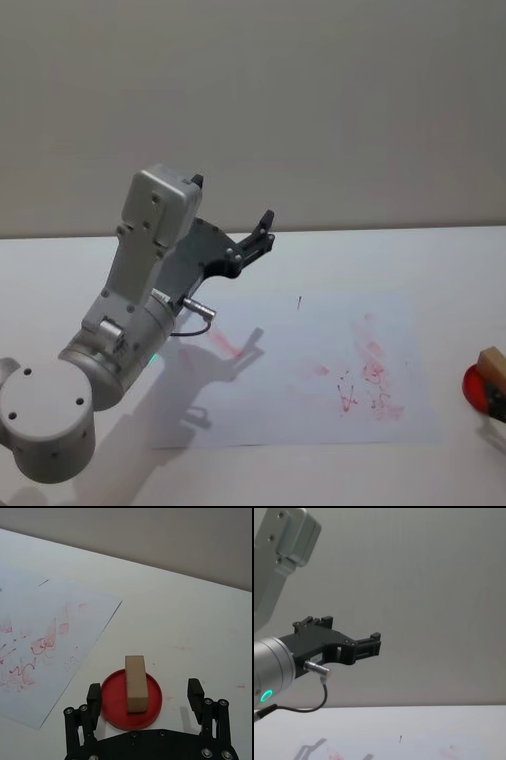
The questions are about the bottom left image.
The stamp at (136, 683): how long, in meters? 0.058
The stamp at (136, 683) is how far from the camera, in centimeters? 20.0
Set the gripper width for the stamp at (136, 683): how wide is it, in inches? 0.8
